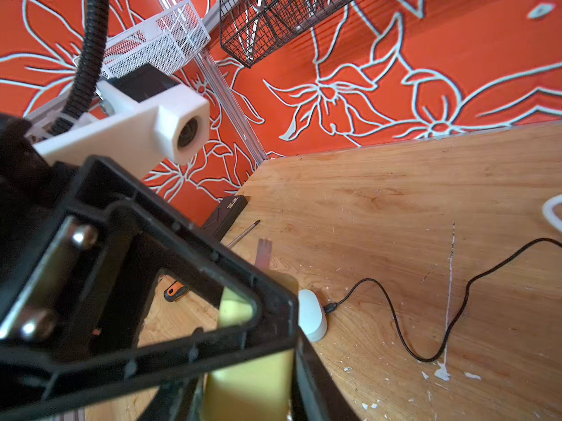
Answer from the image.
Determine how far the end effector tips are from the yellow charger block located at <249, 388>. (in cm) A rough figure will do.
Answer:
3 centimetres
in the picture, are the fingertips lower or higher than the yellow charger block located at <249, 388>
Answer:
higher
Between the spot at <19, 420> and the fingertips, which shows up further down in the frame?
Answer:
the spot at <19, 420>
